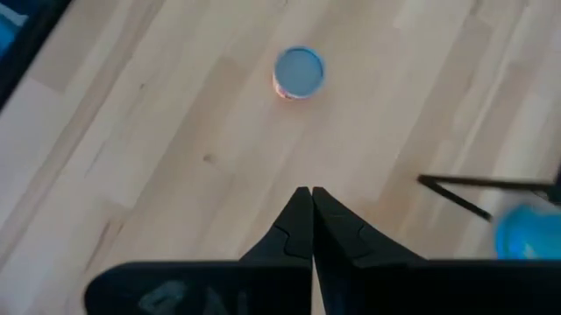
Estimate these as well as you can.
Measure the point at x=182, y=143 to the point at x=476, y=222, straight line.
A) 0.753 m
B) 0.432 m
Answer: B)
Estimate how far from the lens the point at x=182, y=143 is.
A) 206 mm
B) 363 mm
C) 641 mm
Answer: B)
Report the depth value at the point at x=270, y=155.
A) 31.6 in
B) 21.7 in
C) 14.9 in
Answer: C)
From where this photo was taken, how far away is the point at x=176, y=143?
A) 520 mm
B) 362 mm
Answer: B)
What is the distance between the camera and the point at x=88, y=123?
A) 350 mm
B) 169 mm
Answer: A)
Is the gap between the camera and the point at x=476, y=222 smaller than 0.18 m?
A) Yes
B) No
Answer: B)
